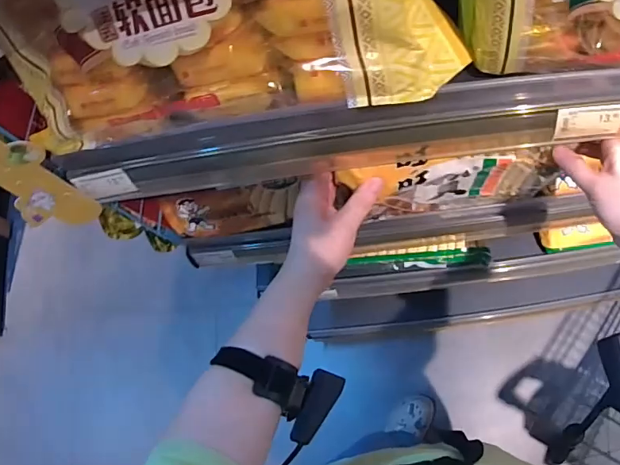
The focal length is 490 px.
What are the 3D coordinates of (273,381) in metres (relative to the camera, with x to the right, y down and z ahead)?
(-0.028, 0.123, 0.390)

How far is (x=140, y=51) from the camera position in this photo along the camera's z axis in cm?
30.6

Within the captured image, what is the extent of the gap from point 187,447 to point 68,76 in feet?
1.00

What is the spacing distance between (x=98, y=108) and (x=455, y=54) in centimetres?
28.9

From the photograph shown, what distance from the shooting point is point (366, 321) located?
145.6 centimetres

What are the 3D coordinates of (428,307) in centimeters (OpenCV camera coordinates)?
(34.5, 22.1, 138.4)

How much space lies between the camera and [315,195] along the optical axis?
17.75 inches

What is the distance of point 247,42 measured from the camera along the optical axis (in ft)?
1.11

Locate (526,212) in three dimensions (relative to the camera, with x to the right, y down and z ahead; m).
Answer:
(0.283, -0.022, 0.595)

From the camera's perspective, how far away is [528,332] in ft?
4.59

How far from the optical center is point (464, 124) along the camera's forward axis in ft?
1.29

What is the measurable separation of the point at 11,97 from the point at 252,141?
241 mm

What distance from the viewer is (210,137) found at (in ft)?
1.27

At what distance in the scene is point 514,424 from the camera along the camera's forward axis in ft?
4.50

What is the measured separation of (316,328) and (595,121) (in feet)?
3.94

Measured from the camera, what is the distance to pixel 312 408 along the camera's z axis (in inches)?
16.31
